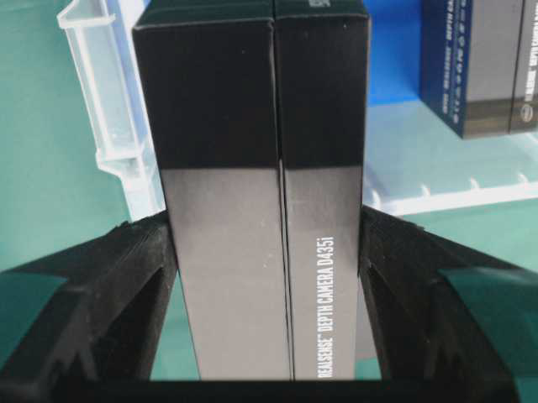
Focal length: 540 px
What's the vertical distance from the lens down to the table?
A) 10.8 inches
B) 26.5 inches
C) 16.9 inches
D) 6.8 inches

C)

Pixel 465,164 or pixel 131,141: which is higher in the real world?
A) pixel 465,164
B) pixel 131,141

B)

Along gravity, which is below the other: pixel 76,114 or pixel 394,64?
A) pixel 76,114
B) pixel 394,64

A)

